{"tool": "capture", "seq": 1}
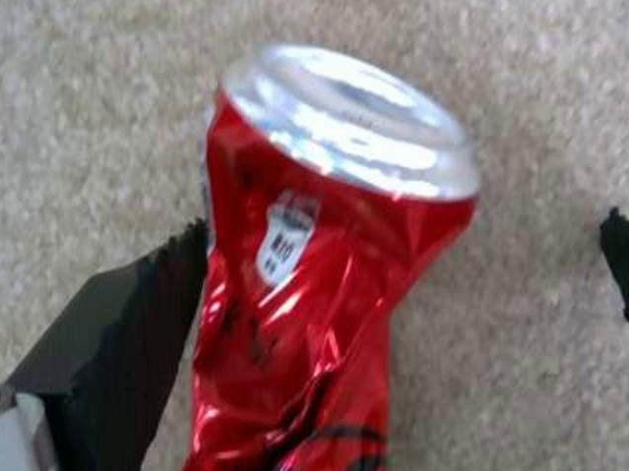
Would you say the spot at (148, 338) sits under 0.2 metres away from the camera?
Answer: yep
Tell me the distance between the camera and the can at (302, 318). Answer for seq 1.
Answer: 0.110 metres
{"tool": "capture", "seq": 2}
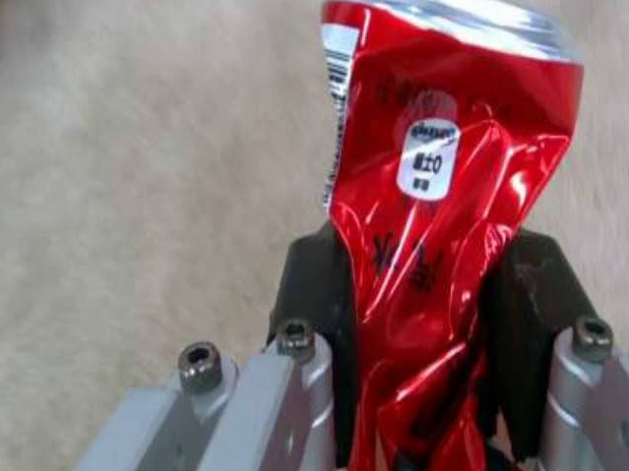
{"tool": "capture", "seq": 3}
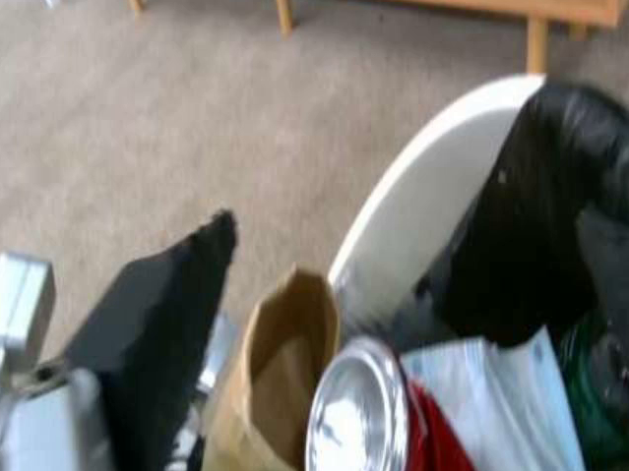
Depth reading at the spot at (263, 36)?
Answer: 1.367 metres
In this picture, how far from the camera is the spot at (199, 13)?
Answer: 1.603 metres
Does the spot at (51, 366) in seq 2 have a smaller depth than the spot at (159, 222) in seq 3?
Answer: yep
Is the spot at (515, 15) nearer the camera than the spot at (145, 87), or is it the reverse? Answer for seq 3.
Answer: the spot at (515, 15)
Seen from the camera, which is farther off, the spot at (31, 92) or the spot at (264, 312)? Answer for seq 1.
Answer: the spot at (31, 92)
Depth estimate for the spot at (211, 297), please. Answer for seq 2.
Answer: 0.481 metres
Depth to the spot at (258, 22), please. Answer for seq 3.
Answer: 1.424 metres
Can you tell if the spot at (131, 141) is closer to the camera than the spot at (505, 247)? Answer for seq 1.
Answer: nope
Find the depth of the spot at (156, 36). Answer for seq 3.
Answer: 1.619 metres
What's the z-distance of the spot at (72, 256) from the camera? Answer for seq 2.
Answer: 0.561 metres
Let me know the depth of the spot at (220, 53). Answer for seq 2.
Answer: 0.586 metres
